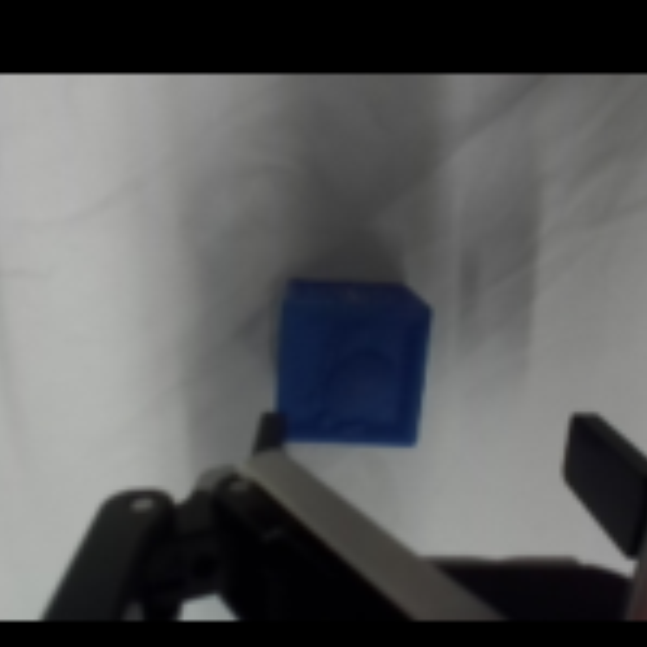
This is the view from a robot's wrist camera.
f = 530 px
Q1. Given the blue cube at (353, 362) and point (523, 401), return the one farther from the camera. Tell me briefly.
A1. Point (523, 401).

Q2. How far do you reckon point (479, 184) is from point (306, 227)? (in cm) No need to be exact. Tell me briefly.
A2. Estimated: 8 cm.

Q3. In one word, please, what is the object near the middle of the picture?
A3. Cube

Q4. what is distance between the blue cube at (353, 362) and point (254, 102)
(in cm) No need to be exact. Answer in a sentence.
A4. I get 12 cm.

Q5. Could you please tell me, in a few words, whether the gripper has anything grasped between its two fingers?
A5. No, nothing is grasped.

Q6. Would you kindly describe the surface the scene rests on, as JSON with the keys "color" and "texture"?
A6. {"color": "white", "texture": "wrinkled"}

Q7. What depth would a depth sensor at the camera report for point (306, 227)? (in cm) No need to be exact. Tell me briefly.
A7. Roughly 23 cm.

